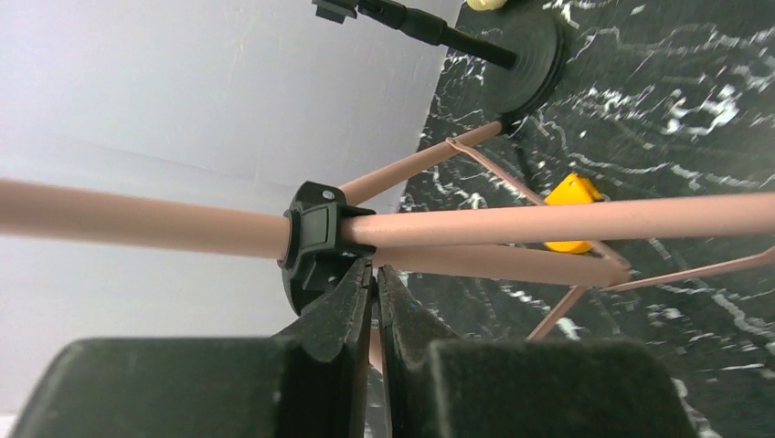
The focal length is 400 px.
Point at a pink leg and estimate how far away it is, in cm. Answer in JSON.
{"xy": [730, 214], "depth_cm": 12.3}
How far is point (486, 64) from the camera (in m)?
0.48
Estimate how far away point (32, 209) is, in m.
0.13
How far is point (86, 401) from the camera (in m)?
0.03
